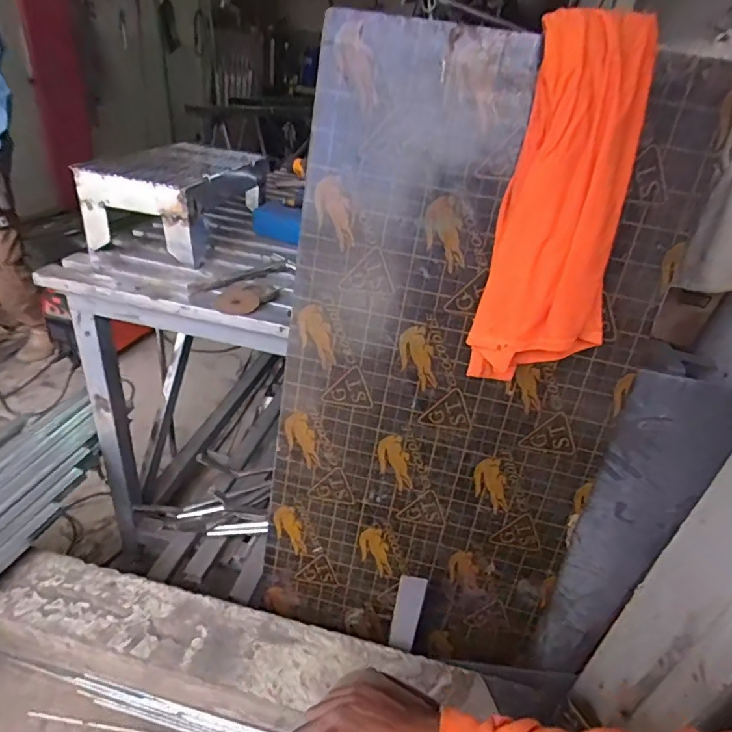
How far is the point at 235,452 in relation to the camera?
1857 millimetres

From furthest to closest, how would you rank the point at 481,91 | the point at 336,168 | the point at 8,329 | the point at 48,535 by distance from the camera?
1. the point at 8,329
2. the point at 48,535
3. the point at 336,168
4. the point at 481,91

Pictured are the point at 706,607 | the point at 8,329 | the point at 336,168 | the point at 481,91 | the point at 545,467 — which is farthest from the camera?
the point at 8,329

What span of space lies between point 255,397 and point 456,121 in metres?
1.509

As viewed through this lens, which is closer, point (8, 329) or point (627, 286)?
point (627, 286)

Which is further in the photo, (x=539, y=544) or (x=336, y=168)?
(x=539, y=544)

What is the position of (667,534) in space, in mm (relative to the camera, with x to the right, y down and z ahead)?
(513, 286, 829)

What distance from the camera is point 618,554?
0.862 metres

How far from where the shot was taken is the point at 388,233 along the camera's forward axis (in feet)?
2.499

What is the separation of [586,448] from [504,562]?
0.270m

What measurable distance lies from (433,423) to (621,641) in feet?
1.517

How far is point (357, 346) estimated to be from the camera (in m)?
0.827

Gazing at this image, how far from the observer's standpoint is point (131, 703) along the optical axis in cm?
85.1

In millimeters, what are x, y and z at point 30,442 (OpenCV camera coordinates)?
(-769, 175, 1125)

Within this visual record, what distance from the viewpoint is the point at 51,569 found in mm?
943

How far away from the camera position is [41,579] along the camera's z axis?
921 mm

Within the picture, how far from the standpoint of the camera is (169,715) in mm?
842

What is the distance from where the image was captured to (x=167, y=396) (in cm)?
138.6

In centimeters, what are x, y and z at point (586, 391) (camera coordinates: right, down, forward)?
(35.2, 4.1, 78.5)

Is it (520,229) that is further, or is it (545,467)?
(545,467)

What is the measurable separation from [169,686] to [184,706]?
0.154ft

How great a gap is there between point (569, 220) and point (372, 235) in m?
0.281

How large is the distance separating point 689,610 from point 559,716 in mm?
336
